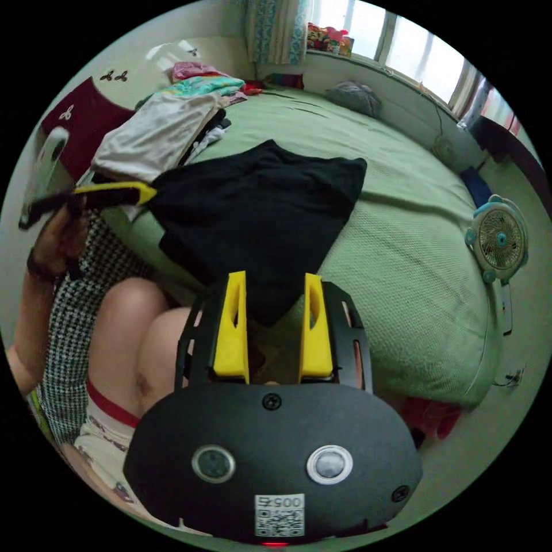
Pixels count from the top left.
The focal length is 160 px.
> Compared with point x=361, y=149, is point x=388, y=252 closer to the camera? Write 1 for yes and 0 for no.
1
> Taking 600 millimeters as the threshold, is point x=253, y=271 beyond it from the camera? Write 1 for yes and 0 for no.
0
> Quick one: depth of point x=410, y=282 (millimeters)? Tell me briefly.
About 260 millimeters from the camera.
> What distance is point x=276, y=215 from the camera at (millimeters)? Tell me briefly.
I'd say 288 millimeters.
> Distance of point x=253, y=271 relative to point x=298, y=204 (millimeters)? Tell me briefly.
Close to 162 millimeters.
